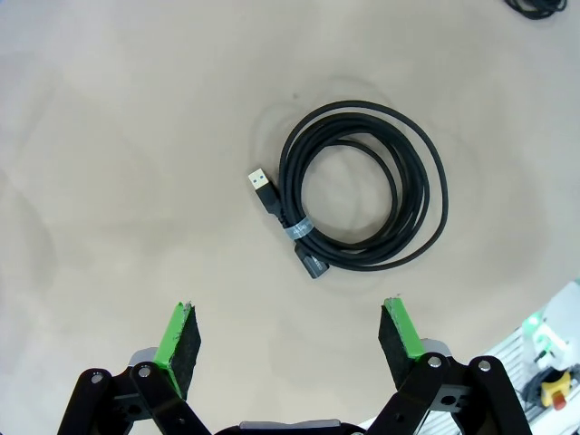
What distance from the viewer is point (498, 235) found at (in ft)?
0.955

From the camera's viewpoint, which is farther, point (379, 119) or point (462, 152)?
point (462, 152)

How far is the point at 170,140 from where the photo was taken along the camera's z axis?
9.27 inches

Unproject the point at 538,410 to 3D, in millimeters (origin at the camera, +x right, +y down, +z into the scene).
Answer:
(698, 517, 610)

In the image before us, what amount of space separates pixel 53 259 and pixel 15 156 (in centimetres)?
10.3

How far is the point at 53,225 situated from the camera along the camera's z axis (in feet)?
0.787

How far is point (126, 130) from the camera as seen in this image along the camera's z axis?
229 mm

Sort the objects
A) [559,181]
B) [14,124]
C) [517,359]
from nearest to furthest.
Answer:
[14,124], [559,181], [517,359]

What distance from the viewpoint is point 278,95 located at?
236mm

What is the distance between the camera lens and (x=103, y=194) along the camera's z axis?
0.786ft

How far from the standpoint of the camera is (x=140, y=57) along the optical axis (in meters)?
0.215

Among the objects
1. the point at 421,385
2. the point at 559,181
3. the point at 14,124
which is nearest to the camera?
the point at 421,385

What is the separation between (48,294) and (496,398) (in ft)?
1.140

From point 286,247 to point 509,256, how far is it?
0.245 meters

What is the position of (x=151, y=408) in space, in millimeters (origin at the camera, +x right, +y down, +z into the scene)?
(-38, 52, 77)

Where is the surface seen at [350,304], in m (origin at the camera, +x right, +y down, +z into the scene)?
(0.056, 0.072, 0.290)

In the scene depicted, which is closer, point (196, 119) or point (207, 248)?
point (196, 119)

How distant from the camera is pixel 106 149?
0.757 feet

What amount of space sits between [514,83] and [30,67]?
17.93 inches

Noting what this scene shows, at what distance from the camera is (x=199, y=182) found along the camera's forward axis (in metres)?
0.247

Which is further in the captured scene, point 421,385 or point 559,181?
point 559,181

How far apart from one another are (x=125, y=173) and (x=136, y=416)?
0.650 feet

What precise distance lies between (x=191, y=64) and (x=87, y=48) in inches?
3.75
